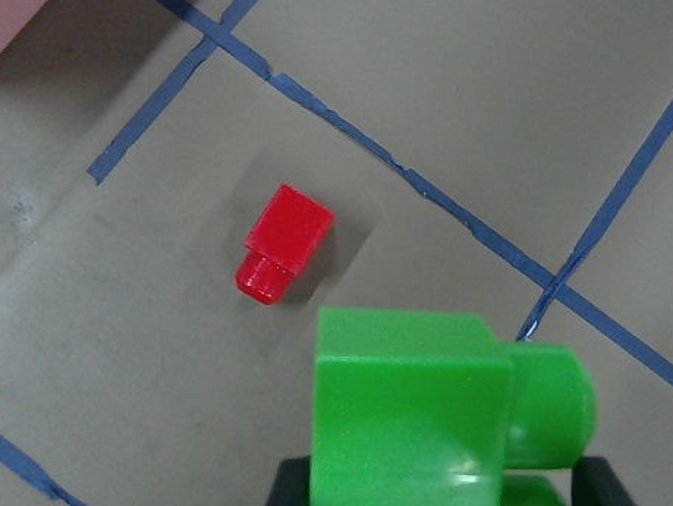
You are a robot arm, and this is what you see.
In this image, the depth of the spot at (396,88) is roughly 387 mm.
The spot at (541,273) lies at roughly 376 mm from the camera.
Seen from the camera, the spot at (654,192) lies at a depth of 384 mm.
In this image, the depth of the spot at (112,471) is roughly 359 mm.
The distance from the camera to the spot at (258,471) is 360 mm.
Along the camera's viewing axis, the spot at (266,191) is 379 mm out.
